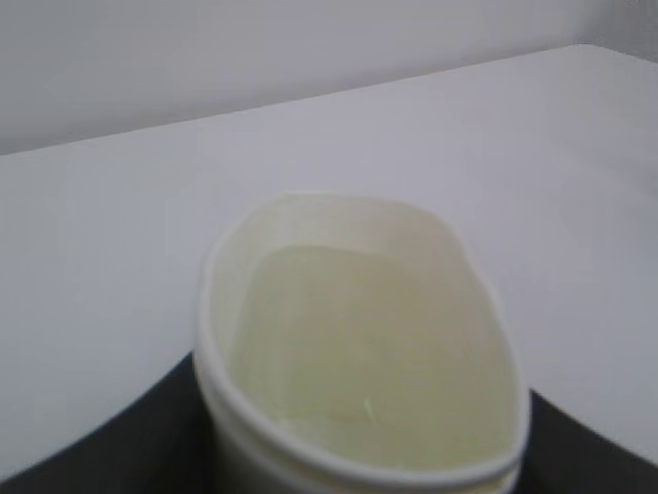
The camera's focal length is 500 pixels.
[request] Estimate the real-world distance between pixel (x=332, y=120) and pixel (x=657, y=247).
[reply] about 23.1 centimeters
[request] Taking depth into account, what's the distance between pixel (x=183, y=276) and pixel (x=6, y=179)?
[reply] about 13.6 centimeters
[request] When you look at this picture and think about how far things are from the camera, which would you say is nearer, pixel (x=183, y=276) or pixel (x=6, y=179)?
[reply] pixel (x=183, y=276)
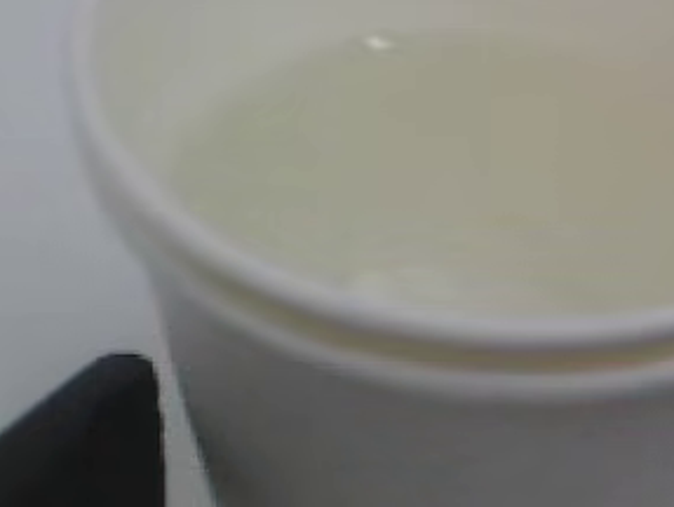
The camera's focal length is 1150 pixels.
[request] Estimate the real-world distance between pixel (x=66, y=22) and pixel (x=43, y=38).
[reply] about 0.7 centimeters
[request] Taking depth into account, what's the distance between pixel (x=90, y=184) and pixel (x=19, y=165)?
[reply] about 1.5 centimeters
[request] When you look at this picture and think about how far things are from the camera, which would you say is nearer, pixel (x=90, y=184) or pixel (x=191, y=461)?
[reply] pixel (x=191, y=461)
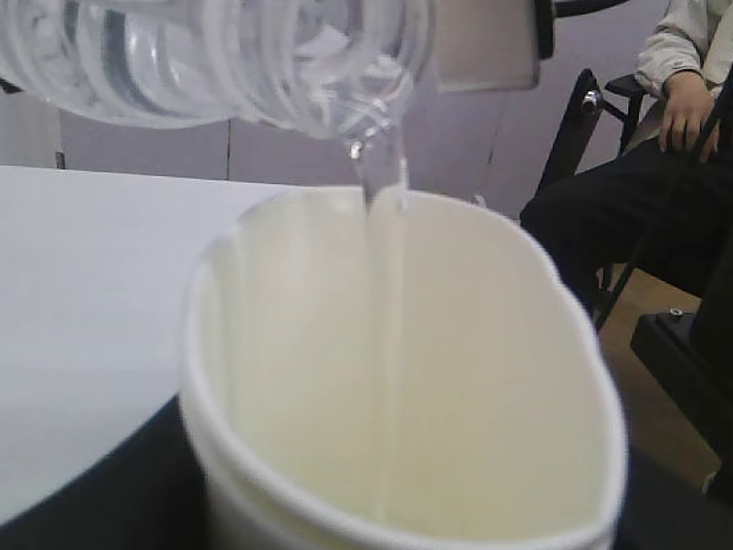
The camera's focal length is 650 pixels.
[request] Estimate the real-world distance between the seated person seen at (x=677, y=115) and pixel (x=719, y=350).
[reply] about 89.6 centimeters
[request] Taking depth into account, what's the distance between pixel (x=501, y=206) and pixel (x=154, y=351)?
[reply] about 170.5 centimeters
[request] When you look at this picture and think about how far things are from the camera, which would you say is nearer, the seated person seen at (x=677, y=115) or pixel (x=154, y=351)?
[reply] pixel (x=154, y=351)
